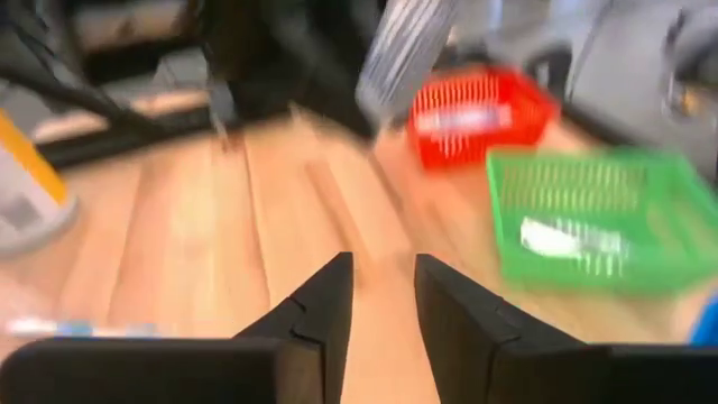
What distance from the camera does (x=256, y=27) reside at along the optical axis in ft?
0.474

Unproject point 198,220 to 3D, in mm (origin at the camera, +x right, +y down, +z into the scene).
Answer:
(-170, 18, 389)

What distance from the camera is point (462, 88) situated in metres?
0.444

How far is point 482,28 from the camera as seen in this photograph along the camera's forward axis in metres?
2.911

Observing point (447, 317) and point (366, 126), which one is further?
point (366, 126)

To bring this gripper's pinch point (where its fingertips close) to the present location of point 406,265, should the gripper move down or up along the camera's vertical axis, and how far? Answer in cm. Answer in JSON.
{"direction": "down", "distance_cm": 3.5}

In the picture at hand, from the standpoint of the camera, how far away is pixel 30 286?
13.61 inches

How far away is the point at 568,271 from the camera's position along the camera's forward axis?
26.3 centimetres

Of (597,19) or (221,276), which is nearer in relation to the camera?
(221,276)

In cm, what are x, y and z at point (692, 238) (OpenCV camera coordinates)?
(24.4, 2.5, 26.3)

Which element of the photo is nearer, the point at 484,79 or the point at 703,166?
the point at 484,79

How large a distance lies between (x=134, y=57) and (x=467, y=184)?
0.315m

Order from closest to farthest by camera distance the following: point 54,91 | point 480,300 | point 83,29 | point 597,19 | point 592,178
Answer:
point 480,300, point 83,29, point 592,178, point 54,91, point 597,19

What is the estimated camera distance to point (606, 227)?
12.52 inches

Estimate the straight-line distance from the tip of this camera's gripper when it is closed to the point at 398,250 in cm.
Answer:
22.2

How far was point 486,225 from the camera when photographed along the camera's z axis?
33.9cm

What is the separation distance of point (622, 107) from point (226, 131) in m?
2.147

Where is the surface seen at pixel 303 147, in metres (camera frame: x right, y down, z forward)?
(-0.069, -0.072, 0.468)

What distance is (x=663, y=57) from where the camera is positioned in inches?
87.59

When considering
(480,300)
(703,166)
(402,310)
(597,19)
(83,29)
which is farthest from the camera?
(597,19)

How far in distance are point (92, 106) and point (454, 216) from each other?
1.523ft

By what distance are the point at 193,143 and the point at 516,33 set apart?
2.956 m

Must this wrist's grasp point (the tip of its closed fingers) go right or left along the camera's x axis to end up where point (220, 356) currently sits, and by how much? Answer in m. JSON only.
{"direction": "left", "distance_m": 0.023}

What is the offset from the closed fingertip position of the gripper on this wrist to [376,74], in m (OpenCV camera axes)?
(-0.003, -0.066, 0.025)

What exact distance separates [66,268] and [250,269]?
19.2 cm

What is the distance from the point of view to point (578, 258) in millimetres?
248

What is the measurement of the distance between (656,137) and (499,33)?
1.545 meters
